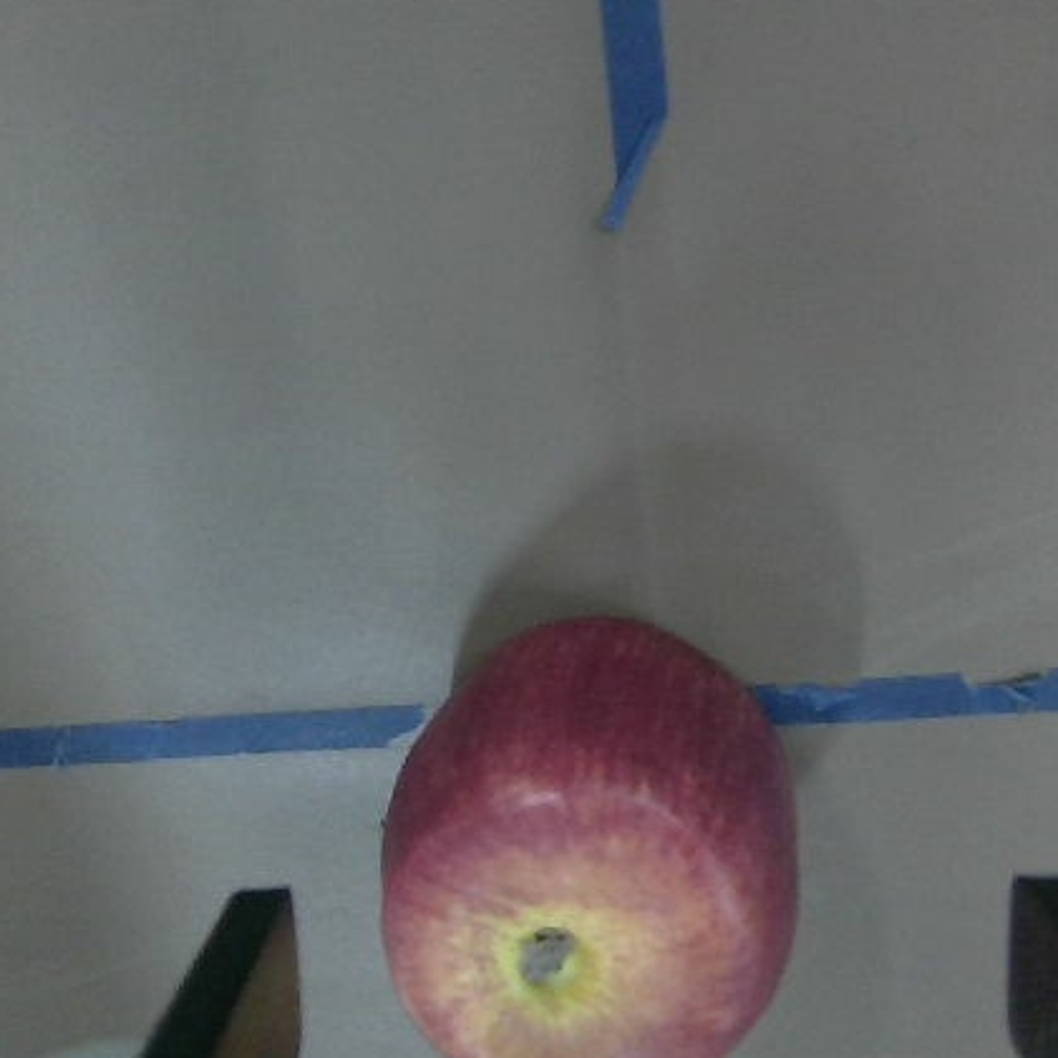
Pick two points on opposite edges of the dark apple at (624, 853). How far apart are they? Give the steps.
Actual span ≈ 6.9 cm
Edge pixels: (384, 853), (794, 853)
Span in the image = 794 - 384 = 410 px
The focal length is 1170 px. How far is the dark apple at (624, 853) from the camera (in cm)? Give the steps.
Distance from the camera = focal length × actual span / span in the image = 1170 × 6.9 / 410 = 19.7 cm
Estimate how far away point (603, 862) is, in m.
0.181
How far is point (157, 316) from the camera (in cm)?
22.2
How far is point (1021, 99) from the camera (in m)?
0.195
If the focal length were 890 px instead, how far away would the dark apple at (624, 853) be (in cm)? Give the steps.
Distance from the camera = focal length × actual span / span in the image = 890 × 6.9 / 410 = 15.0 cm
